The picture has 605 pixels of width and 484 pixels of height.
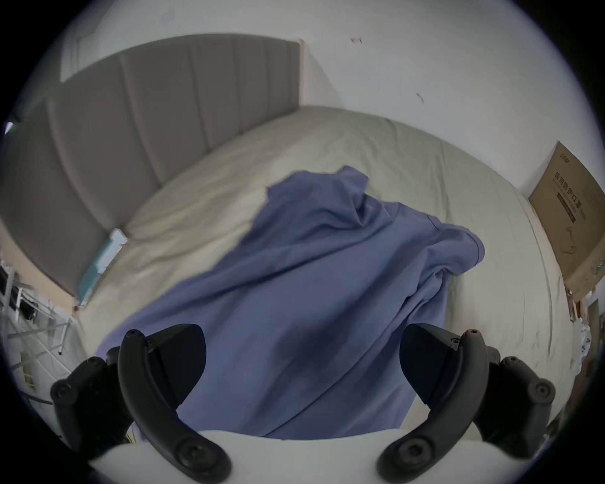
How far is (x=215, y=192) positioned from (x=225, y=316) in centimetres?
22.5

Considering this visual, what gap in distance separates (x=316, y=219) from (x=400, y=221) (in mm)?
117

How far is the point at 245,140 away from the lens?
0.441 metres

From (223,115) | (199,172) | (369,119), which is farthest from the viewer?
(369,119)

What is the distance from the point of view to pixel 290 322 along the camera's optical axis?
0.510 feet

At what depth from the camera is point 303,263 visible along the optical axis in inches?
7.61

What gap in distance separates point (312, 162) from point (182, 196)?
0.876 ft

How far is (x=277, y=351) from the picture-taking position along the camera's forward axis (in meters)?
0.141

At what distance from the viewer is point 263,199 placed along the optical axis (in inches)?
10.66

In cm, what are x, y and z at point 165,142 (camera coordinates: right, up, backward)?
(-29.8, 21.7, -27.3)

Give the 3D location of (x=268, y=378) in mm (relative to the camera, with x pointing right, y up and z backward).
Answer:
(-30, -120, -127)

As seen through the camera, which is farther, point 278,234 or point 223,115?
point 223,115

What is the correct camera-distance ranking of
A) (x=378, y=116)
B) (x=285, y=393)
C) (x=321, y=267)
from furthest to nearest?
1. (x=378, y=116)
2. (x=321, y=267)
3. (x=285, y=393)

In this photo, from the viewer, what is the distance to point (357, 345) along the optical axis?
0.139m

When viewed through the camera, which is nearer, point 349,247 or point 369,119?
point 349,247

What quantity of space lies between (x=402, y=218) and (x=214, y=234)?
10.34 inches

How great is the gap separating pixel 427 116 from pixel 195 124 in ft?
3.083

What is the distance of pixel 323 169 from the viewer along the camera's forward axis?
0.325 meters

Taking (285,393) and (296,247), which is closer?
(285,393)

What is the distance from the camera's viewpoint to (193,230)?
234mm

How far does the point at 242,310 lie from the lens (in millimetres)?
159

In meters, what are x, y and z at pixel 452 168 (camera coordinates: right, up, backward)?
(0.460, 0.228, -0.392)

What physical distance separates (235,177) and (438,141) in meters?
0.814
